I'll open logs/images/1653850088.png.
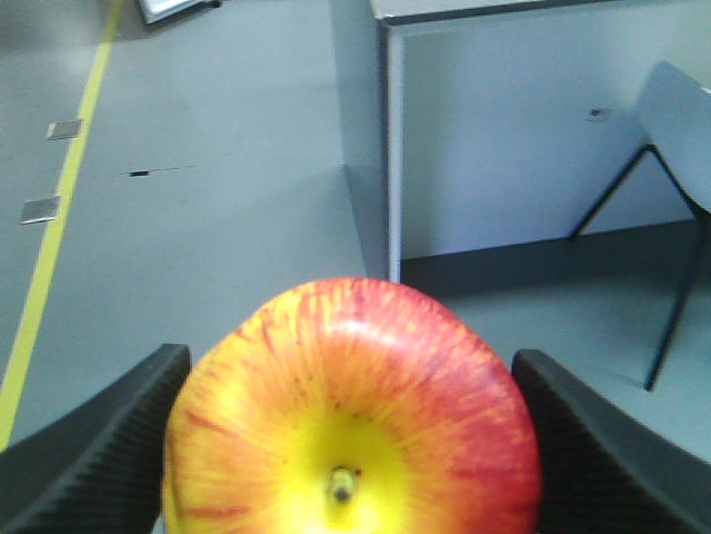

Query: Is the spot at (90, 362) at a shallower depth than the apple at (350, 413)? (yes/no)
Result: No.
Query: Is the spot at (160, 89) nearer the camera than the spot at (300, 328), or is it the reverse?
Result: The spot at (300, 328).
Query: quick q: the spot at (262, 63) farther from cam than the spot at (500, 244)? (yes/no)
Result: Yes.
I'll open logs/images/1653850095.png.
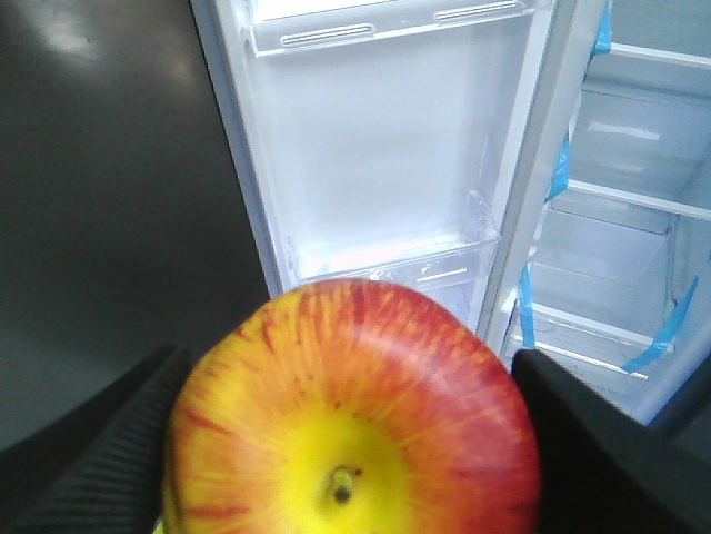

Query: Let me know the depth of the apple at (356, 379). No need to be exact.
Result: About 0.1 metres.
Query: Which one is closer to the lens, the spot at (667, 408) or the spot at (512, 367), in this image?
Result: The spot at (512, 367).
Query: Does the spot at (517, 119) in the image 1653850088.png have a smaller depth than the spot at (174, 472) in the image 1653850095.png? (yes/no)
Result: No.
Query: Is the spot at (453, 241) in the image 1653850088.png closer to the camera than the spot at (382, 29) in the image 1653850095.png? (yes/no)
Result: No.
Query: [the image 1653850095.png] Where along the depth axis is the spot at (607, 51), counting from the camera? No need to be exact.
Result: About 0.7 metres.
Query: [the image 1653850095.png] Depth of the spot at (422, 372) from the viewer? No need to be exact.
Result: About 0.1 metres.
